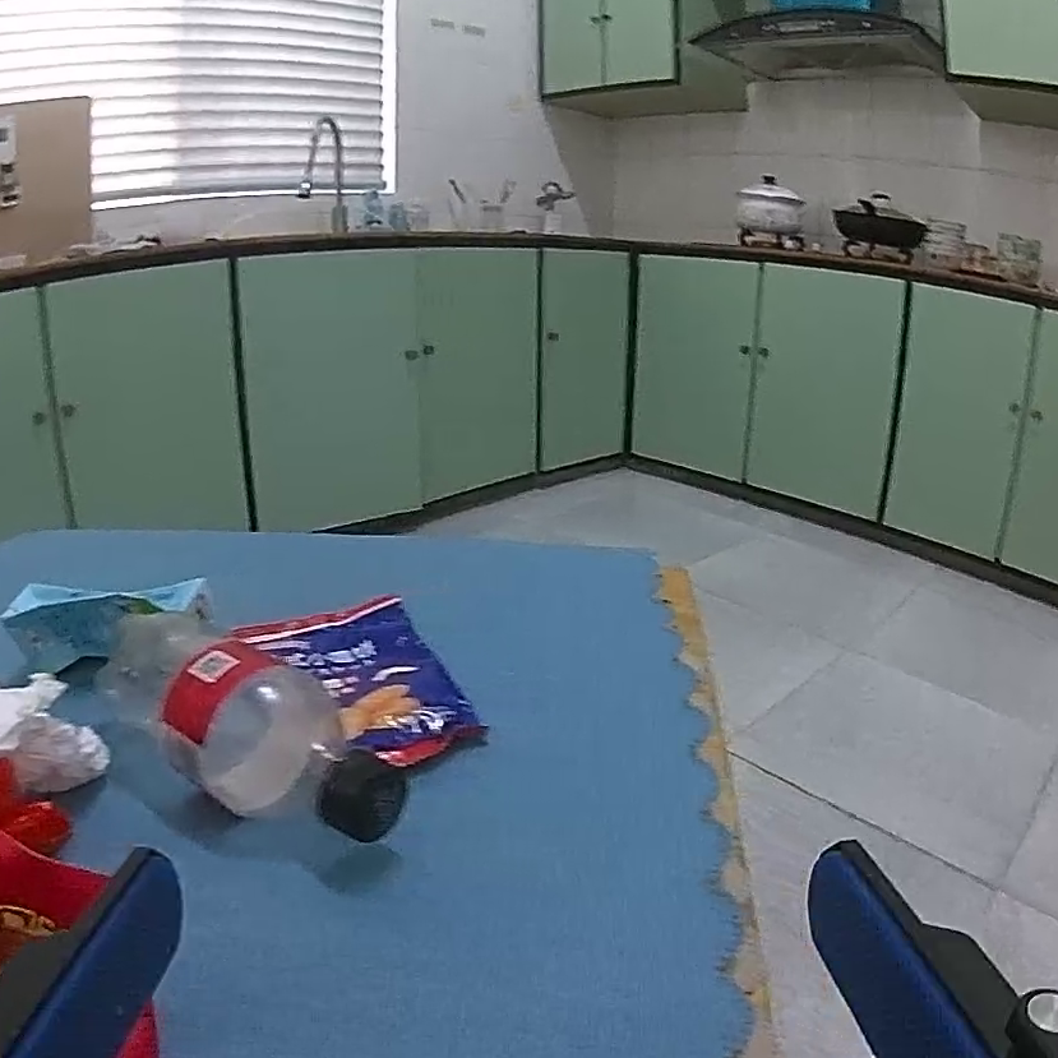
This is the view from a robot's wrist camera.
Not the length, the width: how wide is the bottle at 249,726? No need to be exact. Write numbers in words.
Six centimetres.
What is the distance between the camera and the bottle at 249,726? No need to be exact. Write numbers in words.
Twenty-six centimetres.
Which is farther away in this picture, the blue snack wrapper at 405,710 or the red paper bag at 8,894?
The blue snack wrapper.
